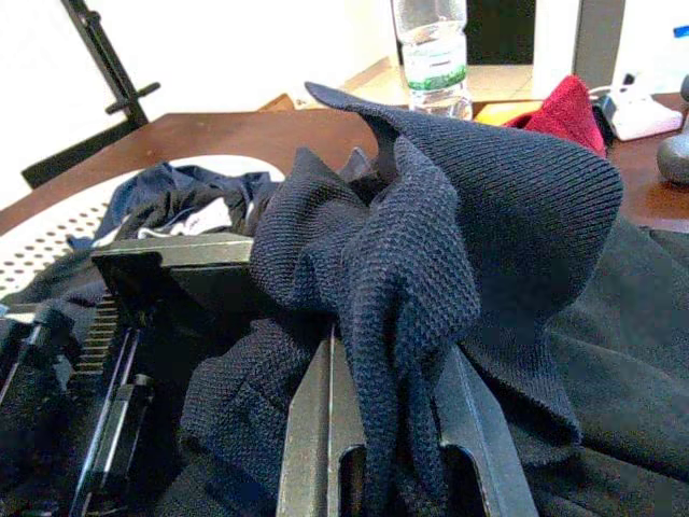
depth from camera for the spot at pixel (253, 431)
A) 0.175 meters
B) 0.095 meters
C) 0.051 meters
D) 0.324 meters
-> B
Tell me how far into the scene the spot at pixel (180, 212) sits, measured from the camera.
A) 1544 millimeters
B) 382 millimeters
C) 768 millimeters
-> B
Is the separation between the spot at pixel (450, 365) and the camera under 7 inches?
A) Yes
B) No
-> A
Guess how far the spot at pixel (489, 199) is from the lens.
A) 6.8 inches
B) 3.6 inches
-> B
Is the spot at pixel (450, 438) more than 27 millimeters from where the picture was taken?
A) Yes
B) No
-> A
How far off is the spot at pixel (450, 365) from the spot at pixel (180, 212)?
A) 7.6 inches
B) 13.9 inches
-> B
